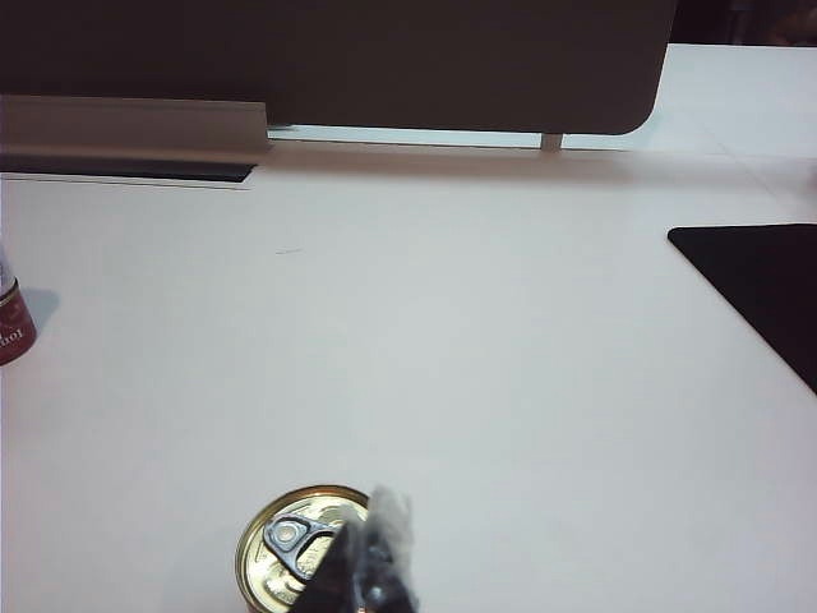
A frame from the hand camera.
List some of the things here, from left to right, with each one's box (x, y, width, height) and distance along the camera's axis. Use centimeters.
- gold tin can: [235, 485, 133, 128]; 20.3 cm
- black mouse pad: [669, 223, 148, 170]; 44.0 cm

